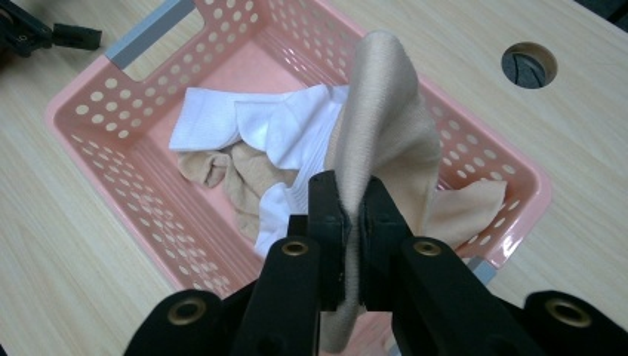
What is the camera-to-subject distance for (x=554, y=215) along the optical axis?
268 millimetres

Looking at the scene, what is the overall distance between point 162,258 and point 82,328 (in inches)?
5.98

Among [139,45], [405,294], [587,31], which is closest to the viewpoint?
[405,294]

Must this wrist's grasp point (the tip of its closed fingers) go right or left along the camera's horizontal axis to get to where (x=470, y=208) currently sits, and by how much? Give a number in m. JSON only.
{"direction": "right", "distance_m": 0.095}

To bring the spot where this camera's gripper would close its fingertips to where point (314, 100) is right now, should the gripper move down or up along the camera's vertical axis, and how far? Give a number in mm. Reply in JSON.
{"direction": "up", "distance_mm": 73}

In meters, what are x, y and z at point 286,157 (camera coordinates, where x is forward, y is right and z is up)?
(0.261, -0.022, 0.016)

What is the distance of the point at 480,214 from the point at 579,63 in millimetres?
214

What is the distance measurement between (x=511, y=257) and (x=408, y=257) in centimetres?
24.6

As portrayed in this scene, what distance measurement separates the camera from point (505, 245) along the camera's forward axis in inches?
7.36

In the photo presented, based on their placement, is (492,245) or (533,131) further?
(533,131)

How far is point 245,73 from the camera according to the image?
1.055ft

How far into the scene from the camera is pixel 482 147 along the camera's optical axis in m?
0.215

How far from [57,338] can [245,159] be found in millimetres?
226

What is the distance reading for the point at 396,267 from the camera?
0.075 m

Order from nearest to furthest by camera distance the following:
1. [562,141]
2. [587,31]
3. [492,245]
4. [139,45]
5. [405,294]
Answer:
[405,294] → [492,245] → [139,45] → [562,141] → [587,31]

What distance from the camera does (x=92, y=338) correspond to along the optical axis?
0.901ft

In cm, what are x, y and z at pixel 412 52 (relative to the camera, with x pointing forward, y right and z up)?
(31.5, 9.7, 12.2)

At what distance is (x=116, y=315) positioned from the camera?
0.278m

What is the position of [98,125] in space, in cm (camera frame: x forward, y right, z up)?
(26.7, -17.9, 4.4)

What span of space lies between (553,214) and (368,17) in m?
0.250

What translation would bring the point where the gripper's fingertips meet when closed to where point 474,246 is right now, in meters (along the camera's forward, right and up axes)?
(0.094, 0.095, -0.038)

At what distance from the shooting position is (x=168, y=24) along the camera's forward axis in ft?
0.834

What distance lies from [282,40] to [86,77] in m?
0.174

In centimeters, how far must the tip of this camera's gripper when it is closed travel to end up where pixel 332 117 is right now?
17.2

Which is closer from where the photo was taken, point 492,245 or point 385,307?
point 385,307

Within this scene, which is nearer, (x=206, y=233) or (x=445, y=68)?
(x=206, y=233)

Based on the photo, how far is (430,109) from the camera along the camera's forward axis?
0.229 m
